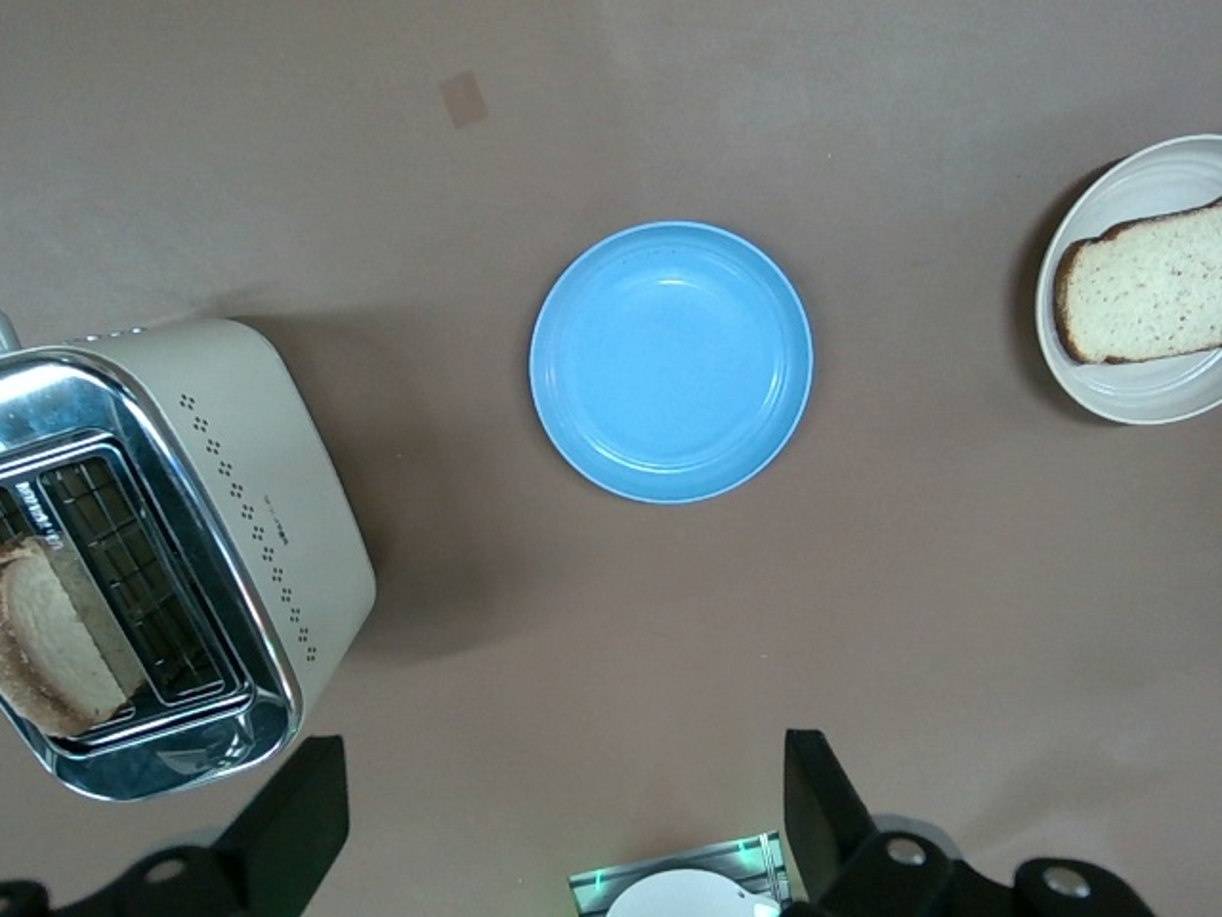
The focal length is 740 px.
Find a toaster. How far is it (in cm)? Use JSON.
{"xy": [163, 453], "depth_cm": 36.1}
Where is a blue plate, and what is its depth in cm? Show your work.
Pixel: (673, 352)
Opposite edges: (570, 462), (770, 262)
Apparent size = √((770 − 570)² + (462 − 262)²) = 283 px
Actual size ≈ 19.7 cm
Depth = focal length × actual size / apparent size = 740 × 19.7 / 283 = 51.5 cm
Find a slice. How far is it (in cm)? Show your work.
Pixel: (1138, 287)
Opposite edges: (1132, 221), (1154, 357)
Apparent size = √((1154 − 1132)² + (357 − 221)²) = 138 px
Actual size ≈ 10.0 cm
Depth = focal length × actual size / apparent size = 740 × 10.0 / 138 = 53.6 cm
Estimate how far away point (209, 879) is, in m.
0.101
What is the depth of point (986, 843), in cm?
68.1
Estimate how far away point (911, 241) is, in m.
0.523
